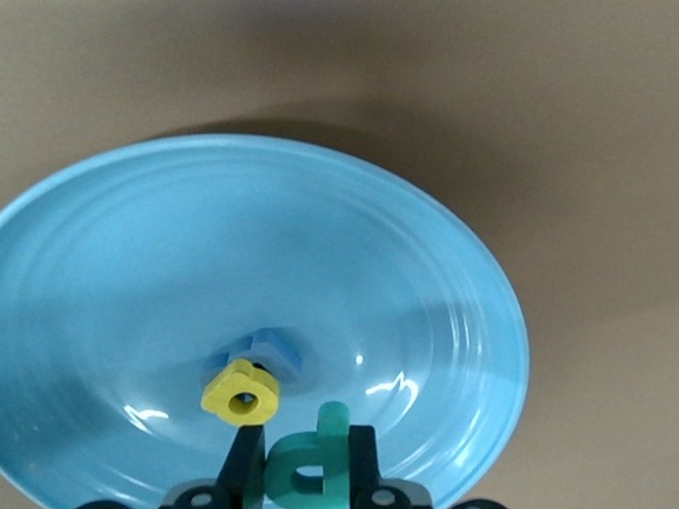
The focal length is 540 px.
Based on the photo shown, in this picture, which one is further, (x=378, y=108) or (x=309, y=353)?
(x=309, y=353)

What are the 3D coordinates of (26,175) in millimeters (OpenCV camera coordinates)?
(-99, -25, 168)

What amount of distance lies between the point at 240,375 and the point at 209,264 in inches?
1.63

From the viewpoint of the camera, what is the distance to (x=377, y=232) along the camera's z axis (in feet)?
0.582

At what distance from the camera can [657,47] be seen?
160mm

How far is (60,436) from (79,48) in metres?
0.144

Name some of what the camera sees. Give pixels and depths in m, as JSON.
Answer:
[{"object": "blue plate", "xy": [72, 275], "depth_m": 0.179}]

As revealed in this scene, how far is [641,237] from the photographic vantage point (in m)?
0.193

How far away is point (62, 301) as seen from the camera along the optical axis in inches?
7.22

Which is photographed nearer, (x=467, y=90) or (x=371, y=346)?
(x=467, y=90)

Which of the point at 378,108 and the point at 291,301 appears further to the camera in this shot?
the point at 291,301

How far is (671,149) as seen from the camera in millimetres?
177

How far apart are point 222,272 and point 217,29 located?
0.077 metres

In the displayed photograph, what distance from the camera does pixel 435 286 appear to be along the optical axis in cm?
18.8

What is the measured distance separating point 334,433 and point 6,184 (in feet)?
0.423

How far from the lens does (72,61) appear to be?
0.152 meters

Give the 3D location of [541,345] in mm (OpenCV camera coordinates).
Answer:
(82, 37, 216)

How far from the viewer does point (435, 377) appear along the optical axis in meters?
0.207
